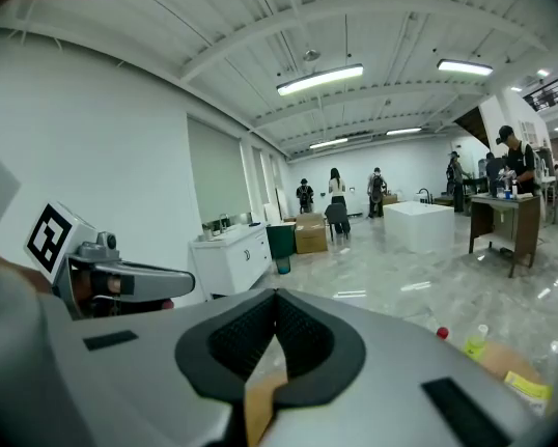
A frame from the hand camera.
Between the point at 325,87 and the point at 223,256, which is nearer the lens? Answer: The point at 223,256.
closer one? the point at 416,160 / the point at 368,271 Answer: The point at 368,271.
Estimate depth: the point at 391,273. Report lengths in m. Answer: 1.62 m.
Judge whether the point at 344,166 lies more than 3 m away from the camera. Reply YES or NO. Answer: YES.
